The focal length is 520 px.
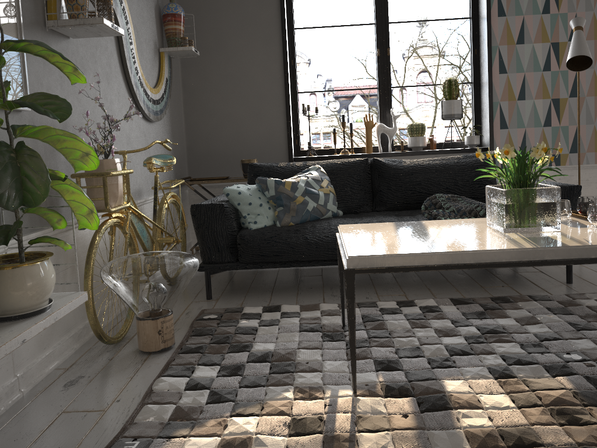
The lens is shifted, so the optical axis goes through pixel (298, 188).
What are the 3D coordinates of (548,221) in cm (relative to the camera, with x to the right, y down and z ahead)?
(96, 13, 199)

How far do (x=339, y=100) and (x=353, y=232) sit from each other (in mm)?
33616

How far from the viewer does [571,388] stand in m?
1.75

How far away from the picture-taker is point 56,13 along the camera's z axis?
7.56 ft

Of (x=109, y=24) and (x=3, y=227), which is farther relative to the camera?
(x=109, y=24)

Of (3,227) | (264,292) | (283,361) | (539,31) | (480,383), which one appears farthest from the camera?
(539,31)

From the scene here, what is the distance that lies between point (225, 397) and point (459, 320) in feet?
4.03

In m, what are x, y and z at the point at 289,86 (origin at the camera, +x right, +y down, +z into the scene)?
(-0.08, -0.91, 4.62)

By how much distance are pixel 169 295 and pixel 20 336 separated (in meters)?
0.79

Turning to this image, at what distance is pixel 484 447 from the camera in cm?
145

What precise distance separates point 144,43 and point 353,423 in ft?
9.95

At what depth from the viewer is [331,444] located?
1499 millimetres

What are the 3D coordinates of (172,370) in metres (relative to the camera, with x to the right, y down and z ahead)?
(-0.51, 0.73, 2.08)

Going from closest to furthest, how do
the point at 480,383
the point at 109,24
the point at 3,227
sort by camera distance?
the point at 3,227 < the point at 480,383 < the point at 109,24

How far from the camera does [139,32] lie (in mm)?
3595

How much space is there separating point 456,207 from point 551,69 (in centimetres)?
221

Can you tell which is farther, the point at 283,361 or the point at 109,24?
the point at 109,24

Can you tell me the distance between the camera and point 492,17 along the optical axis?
4522mm

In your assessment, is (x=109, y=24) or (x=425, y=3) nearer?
(x=109, y=24)

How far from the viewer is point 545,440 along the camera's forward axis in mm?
1457

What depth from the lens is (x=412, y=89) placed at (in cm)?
3494

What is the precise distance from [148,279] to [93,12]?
1.34 m

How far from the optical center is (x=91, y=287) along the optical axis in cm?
218
